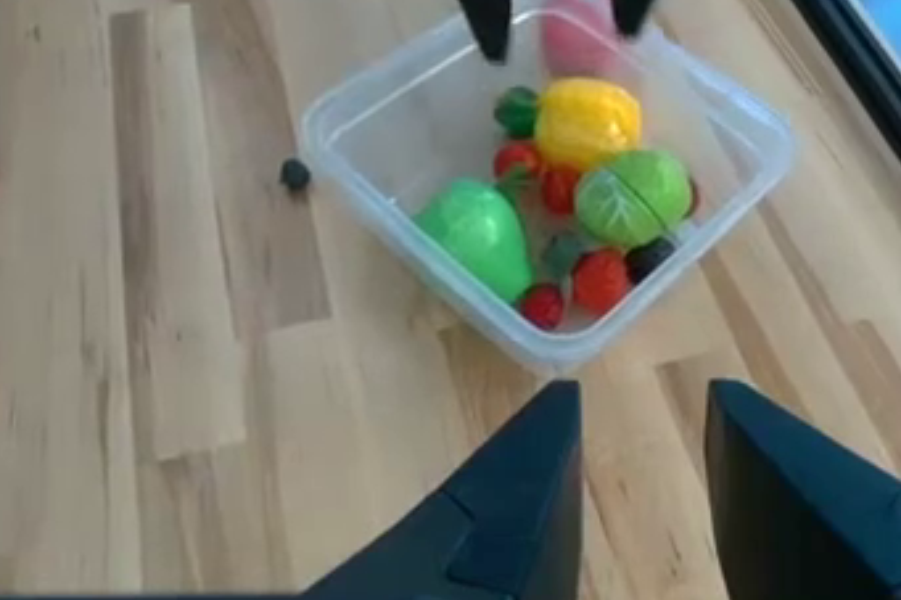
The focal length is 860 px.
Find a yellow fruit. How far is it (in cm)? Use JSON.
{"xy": [590, 109], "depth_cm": 41.7}
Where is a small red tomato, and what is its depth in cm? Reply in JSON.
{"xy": [561, 178], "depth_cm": 42.0}
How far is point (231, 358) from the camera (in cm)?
38.1
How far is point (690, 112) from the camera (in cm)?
42.1
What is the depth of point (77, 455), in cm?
35.0
